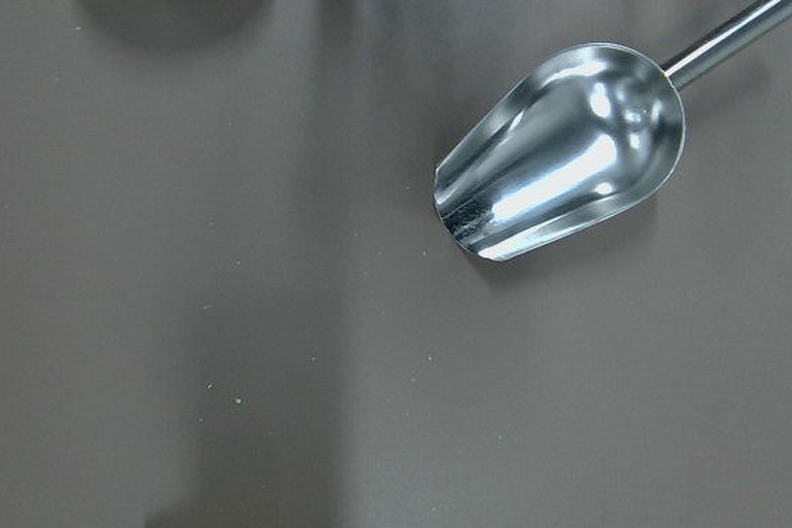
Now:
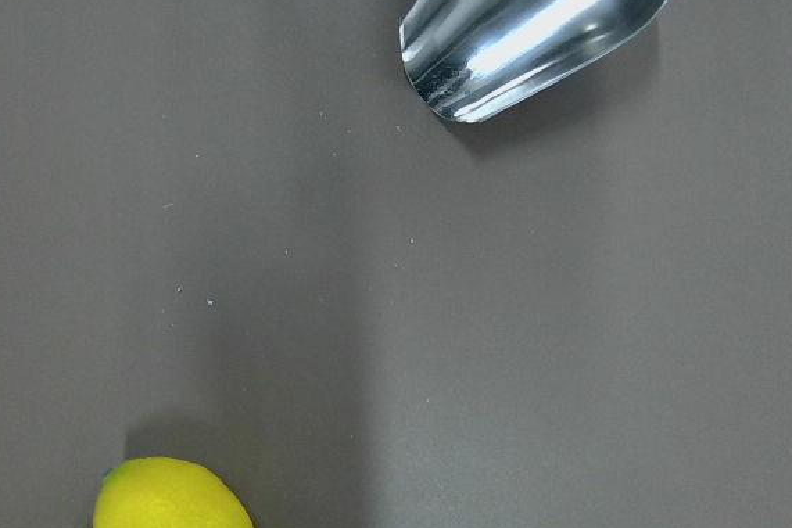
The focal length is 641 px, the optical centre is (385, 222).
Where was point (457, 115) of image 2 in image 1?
[478, 252]
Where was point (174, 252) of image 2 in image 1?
[208, 351]
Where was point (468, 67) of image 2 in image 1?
[492, 209]
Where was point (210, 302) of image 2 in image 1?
[237, 401]
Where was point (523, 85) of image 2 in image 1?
[539, 232]
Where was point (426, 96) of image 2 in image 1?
[453, 230]
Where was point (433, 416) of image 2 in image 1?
[437, 525]
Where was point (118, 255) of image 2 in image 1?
[155, 349]
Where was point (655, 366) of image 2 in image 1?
[641, 491]
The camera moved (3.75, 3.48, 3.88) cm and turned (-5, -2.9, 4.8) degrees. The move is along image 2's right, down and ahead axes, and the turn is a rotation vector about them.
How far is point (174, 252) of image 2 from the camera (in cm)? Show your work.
Match in image 1: (208, 351)
Lens distortion: small
Without the rotation = (208, 351) rotated by (5, 2.9, -4.8) degrees = (253, 305)
Shift in x = 253 - 174 = 79 px
Pixels from centre = 253 - 385 = -132 px
Depth = (focal length · move right - pixels from centre · move ahead) / shift = (641 · 3.75 - (-132) · 3.88) / 79 = (2403.75 - (-512.16)) / 79 = 2915.91 / 79 = 36.9 cm
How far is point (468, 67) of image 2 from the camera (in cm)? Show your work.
Match in image 1: (492, 209)
Lens distortion: small
Without the rotation = (492, 209) rotated by (5, 2.9, -4.8) degrees = (523, 142)
Shift in y = 142 - 67 = 75 px
Pixels from centre = 142 - 222 = -80 px
Depth = (focal length · move down - pixels from centre · move ahead) / shift = (641 · 3.48 - (-80) · 3.88) / 75 = (2230.68 - (-310.4)) / 75 = 2541.08 / 75 = 33.9 cm
